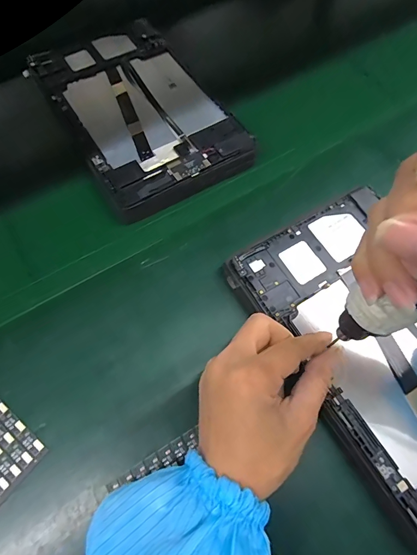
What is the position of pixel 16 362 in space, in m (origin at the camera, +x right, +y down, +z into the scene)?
(-0.153, 0.067, 0.278)

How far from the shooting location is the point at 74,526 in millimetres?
234

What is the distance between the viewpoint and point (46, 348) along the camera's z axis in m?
0.283

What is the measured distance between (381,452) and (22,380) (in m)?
0.266

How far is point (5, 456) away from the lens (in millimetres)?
251

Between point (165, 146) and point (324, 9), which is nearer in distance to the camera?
point (165, 146)

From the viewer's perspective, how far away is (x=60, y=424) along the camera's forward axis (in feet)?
0.852

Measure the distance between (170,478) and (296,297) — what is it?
156 millimetres

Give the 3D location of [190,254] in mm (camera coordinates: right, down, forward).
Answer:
(-16, -20, 315)

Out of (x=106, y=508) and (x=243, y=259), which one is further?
(x=243, y=259)

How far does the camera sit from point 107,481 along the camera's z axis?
0.247 m

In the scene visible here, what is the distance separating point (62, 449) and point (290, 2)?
1253mm

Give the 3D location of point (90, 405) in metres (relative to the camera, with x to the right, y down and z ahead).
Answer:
(-0.090, 0.098, 0.267)

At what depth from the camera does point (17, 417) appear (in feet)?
0.856

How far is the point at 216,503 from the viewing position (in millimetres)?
194

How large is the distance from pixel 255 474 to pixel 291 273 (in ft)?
0.494

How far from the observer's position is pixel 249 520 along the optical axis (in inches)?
7.52

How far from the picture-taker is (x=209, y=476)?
20.2 centimetres

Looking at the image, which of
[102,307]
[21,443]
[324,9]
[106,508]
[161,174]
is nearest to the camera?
[106,508]

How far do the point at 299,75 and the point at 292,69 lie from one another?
0.031 m

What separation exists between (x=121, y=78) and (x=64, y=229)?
0.185 m

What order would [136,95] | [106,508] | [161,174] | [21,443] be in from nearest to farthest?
1. [106,508]
2. [21,443]
3. [161,174]
4. [136,95]

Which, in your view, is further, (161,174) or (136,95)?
(136,95)
